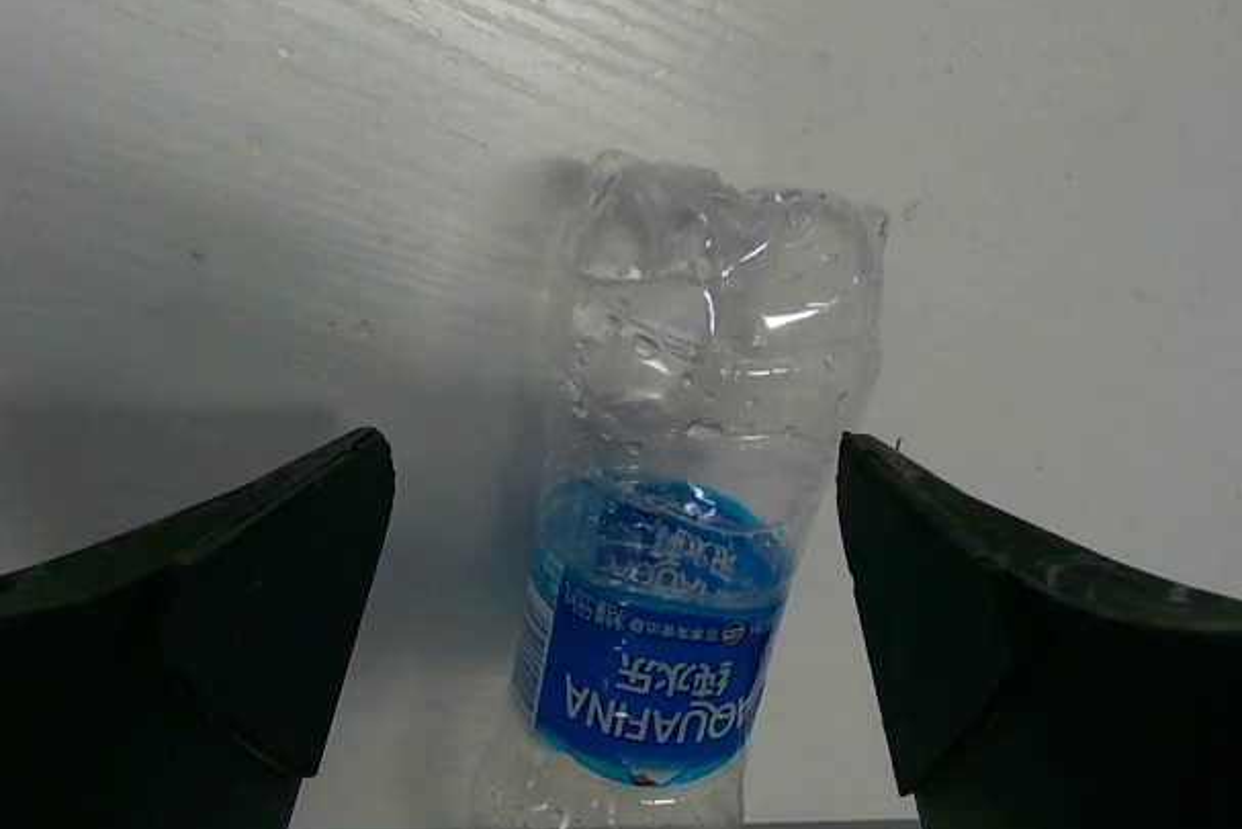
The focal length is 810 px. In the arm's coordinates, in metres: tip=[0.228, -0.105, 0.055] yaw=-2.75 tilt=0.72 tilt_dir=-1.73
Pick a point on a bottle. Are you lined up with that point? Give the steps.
Bottle: at (717, 353)
Going straight down, the gripper lands at: (536, 380)
Offset right in the picture ~ 0.047 m
Offset up in the picture ~ 0.002 m
Picture right, in the arm's axes = (cos(yaw), sin(yaw)) = (cos(-2.75), sin(-2.75)) = (-0.924, -0.382)
Picture up, in the arm's axes = (-sin(yaw), cos(yaw)) = (0.382, -0.924)
Move = offset right * picture right + offset up * picture up = 0.047 * (-0.924, -0.382) + 0.002 * (0.382, -0.924) = (-0.043, -0.020) m
New position = tip + move = (0.228, -0.105) + (-0.043, -0.020) = (0.185, -0.125) m
Length of the move = sqrt((-0.043)**2 + (-0.020)**2) = 0.047 m
Lined up (within 0.02 m)? 0.047 >= 0.02, so no
